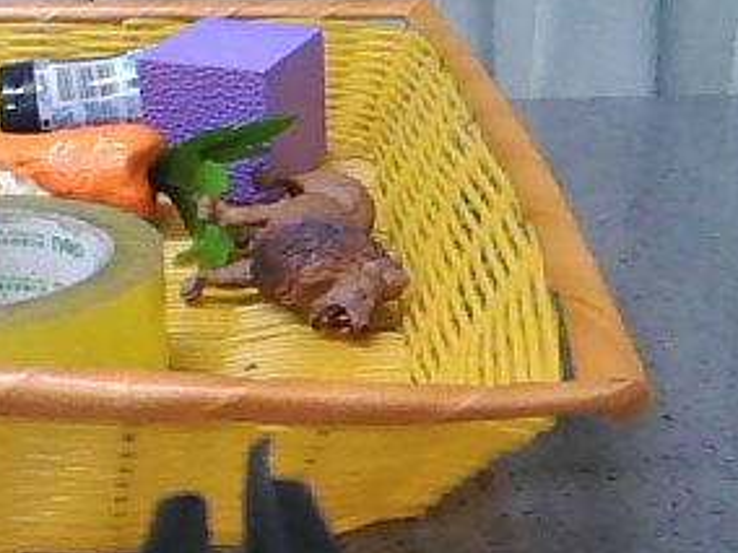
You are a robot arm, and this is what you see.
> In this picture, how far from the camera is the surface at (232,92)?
approx. 516 millimetres
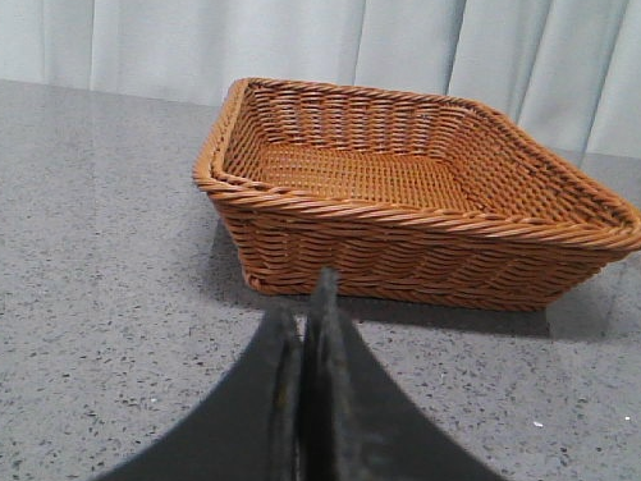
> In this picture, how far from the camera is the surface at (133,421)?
approx. 242 millimetres
